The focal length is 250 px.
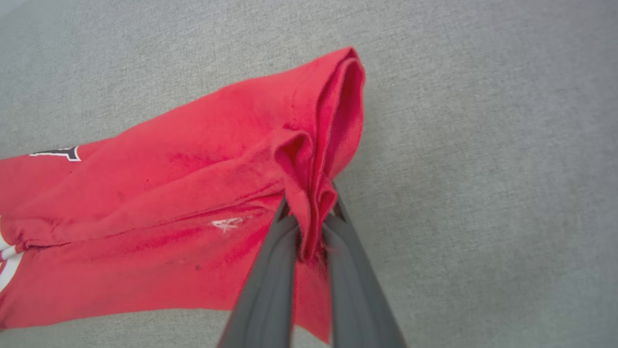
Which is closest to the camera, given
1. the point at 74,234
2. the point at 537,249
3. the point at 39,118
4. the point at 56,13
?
the point at 537,249

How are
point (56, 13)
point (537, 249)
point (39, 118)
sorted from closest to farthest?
point (537, 249) → point (39, 118) → point (56, 13)

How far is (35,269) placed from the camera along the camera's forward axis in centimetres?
19.4

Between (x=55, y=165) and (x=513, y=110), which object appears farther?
(x=55, y=165)

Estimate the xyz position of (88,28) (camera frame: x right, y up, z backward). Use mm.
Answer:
(-233, 155, -248)

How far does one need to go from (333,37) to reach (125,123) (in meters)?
0.18

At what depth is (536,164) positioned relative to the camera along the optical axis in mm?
148

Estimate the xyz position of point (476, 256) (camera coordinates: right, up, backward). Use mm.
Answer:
(102, -50, -149)

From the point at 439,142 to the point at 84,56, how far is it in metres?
0.33

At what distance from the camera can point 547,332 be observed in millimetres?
136

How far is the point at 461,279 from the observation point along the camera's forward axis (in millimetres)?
149

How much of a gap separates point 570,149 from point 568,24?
0.294 ft

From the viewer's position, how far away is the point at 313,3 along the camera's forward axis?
0.19 meters

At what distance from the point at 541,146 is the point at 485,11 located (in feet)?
0.33

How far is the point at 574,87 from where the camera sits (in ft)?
0.49

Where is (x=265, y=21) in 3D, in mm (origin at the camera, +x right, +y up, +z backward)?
(-36, 124, -198)

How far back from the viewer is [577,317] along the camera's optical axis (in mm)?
133

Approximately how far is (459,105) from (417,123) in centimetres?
2.9

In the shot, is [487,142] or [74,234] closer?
[487,142]

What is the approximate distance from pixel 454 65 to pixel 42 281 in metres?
0.36

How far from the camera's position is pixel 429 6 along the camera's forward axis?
0.577 feet

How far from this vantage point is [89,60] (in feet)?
0.76

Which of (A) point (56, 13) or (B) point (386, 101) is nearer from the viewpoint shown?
(B) point (386, 101)
